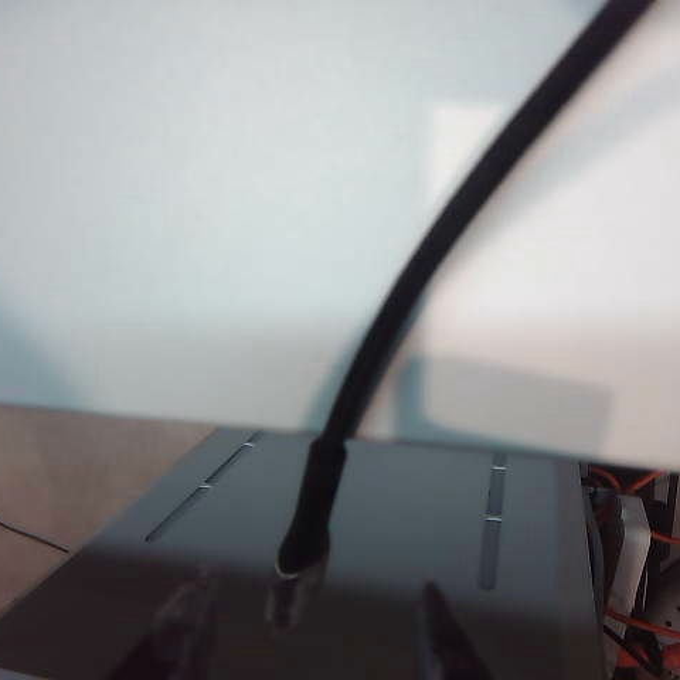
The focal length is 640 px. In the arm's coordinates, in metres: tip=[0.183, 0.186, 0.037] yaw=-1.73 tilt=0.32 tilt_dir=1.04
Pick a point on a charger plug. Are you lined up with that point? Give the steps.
Charger plug: at (289, 578)
Spot straight below the gripper: (333, 550)
Error right in the image ≈ -0.007 m
Error up in the image ≈ -0.006 m
Image right, in the arm's axes = (cos(yaw), sin(yaw)) = (cos(-1.73), sin(-1.73)) = (-0.159, -0.987)
Image up, in the arm's axes = (-sin(yaw), cos(yaw)) = (0.987, -0.159)
Move = error right · image right + error up · image up = -0.007 · (-0.159, -0.987) + (-0.006) · (0.987, -0.159) = (-0.005, 0.008) m
New position = tip + move = (0.183, 0.186) + (-0.005, 0.008) = (0.178, 0.194) m
Length of the move = √((-0.005)² + 0.008²) = 0.009 m
Lined up (within 0.02 m)? 0.009 < 0.02, so yes
